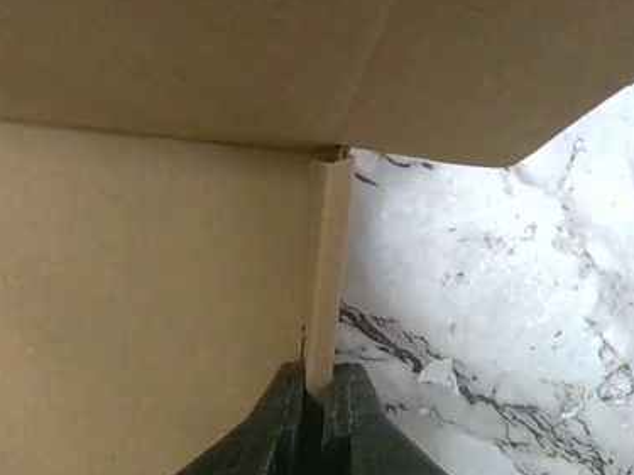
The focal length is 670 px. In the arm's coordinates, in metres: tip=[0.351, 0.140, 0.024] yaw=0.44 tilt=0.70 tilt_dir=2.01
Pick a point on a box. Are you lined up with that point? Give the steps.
Box: pixel (87, 95)
Spot straight below the gripper: (322, 362)
Offset right in the picture: about -0.039 m
Offset up in the picture: about 0.057 m
Picture right, in the arm's axes = (cos(yaw), sin(yaw)) = (cos(0.44), sin(0.44)) = (0.905, 0.426)
Picture up, in the arm's axes = (-sin(yaw), cos(yaw)) = (-0.426, 0.905)
Move = offset right * picture right + offset up * picture up = -0.039 * (0.905, 0.426) + 0.057 * (-0.426, 0.905) = (-0.060, 0.035) m
Goal = tip + move = (0.351, 0.140) + (-0.060, 0.035) = (0.291, 0.175) m
Distance to move = sqrt((-0.060)^2 + 0.035^2) = 0.069 m
Lined up (within 0.02 m)? 0.069 >= 0.02, so no
